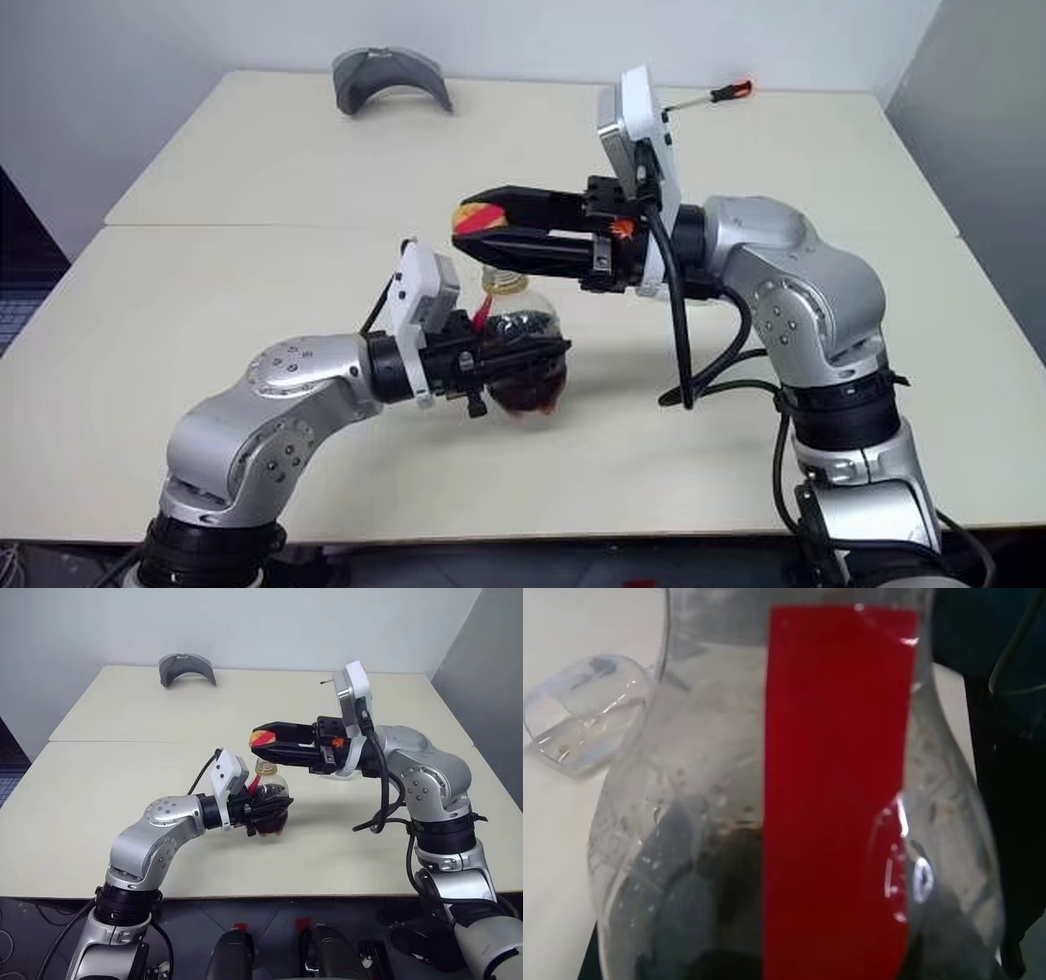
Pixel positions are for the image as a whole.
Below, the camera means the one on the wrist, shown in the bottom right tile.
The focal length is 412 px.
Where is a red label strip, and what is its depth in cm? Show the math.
Position in the image: (834, 806)
Opposite edges: (764, 808), (899, 813)
Size in the image = √((899 − 764)² + (813 − 808)²) = 135 px
Physical size ≈ 2.4 cm
Distance = focal length × physical size / size in the image = 412 × 2.4 / 135 = 7.3 cm
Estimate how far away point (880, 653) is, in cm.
8.0
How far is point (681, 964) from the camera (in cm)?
5.7
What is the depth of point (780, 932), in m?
0.060
